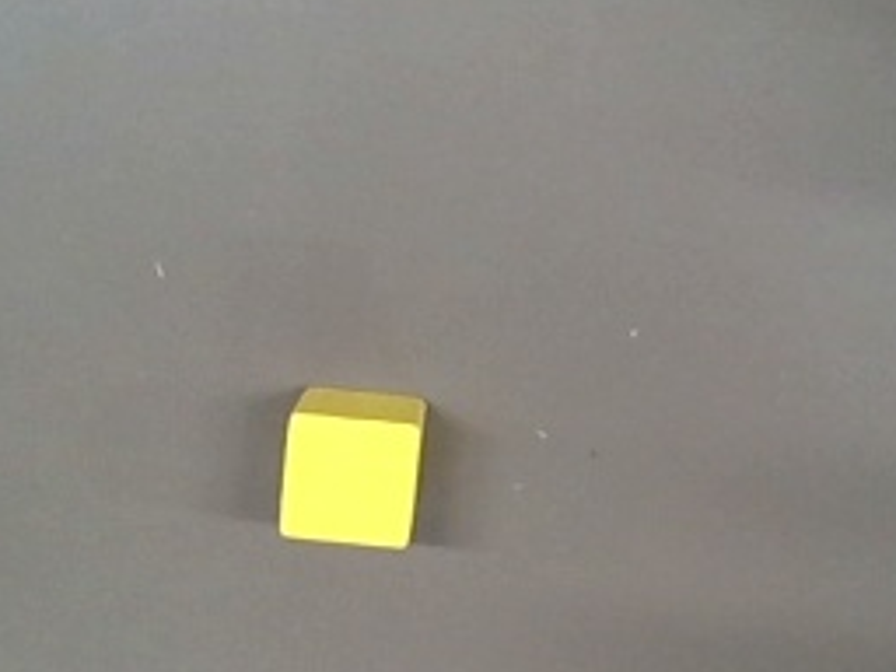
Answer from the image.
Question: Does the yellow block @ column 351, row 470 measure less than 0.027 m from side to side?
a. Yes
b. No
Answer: b

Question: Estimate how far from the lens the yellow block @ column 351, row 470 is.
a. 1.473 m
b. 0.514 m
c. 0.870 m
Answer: b

